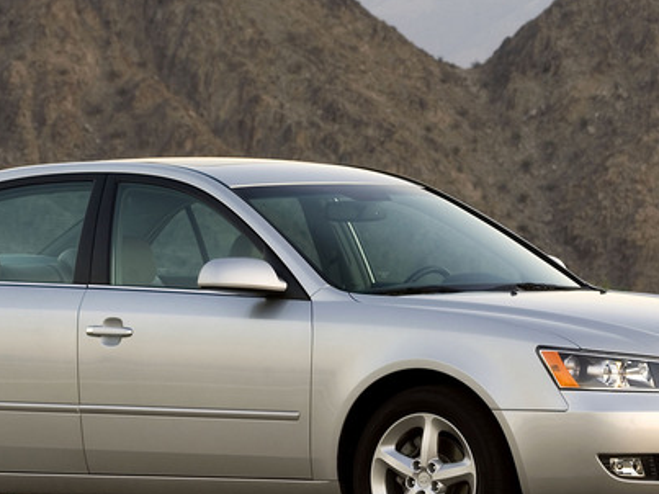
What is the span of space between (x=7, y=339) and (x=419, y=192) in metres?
2.39

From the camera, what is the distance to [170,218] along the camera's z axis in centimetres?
1899

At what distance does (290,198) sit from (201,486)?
1.52 m

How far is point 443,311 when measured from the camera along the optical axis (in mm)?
17057

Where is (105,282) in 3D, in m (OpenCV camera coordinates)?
(-1.00, 0.16, 18.68)

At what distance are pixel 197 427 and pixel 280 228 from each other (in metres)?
0.97

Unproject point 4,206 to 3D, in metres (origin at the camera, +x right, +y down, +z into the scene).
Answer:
(-1.56, -0.19, 20.05)

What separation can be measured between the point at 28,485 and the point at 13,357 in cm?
61

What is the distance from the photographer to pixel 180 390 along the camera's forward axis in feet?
58.9

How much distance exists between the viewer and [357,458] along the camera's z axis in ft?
56.3

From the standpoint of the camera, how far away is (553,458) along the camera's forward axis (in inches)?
645

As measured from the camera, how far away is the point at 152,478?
18.3 metres

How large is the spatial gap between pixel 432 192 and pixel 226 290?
313 centimetres

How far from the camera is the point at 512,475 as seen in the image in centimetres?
1663

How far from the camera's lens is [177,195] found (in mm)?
19036

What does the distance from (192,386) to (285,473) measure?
0.60 metres

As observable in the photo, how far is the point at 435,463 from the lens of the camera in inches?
664

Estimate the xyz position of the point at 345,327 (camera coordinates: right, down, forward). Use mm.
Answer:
(68, 334, 17251)
